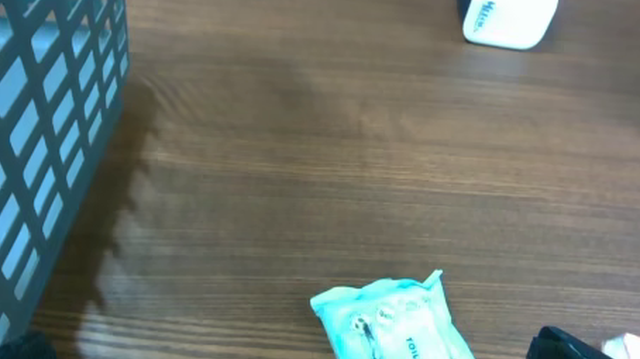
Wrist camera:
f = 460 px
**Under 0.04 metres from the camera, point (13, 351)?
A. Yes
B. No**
B

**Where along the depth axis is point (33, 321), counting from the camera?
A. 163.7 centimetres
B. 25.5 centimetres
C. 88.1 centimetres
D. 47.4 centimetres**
B

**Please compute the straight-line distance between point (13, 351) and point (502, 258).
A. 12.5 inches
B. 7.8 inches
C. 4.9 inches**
A

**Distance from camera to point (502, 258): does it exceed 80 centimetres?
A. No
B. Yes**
A

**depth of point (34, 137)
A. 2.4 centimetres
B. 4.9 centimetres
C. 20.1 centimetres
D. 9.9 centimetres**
C

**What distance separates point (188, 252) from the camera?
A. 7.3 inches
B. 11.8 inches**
B

